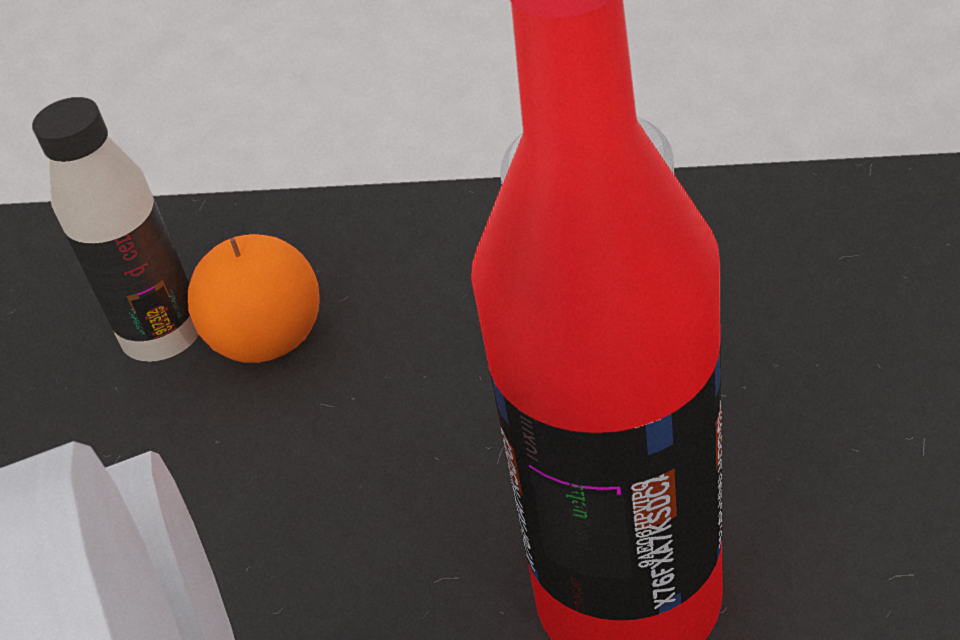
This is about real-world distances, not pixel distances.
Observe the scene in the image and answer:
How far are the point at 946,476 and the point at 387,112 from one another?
1468 millimetres

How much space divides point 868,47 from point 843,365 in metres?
1.40

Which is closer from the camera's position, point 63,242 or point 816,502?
point 816,502

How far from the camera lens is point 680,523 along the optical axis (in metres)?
0.45

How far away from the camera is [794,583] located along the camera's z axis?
0.53 m

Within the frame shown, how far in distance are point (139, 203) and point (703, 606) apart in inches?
12.27

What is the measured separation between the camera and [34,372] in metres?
0.67

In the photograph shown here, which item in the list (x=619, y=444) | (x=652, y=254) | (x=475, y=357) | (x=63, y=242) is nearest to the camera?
(x=652, y=254)

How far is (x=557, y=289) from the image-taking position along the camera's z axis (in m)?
0.37

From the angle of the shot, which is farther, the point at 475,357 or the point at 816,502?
the point at 475,357

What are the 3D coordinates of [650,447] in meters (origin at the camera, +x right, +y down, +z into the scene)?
(0.053, 0.040, 0.409)

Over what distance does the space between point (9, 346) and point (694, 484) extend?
40.6 cm

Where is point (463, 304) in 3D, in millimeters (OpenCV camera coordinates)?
(-8, -8, 661)

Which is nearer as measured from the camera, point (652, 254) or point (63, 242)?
point (652, 254)

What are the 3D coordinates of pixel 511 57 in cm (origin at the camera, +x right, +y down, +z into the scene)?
(4.8, -39.8, 198.5)

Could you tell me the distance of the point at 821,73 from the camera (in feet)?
6.08

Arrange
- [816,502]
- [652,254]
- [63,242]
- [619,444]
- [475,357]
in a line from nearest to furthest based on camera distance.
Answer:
[652,254], [619,444], [816,502], [475,357], [63,242]

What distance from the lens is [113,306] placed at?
2.090 ft

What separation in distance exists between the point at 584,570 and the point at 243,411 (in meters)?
0.23

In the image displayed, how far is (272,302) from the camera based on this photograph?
0.61m

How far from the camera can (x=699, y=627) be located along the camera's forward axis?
1.649 ft

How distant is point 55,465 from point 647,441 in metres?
0.21

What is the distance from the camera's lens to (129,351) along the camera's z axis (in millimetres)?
663
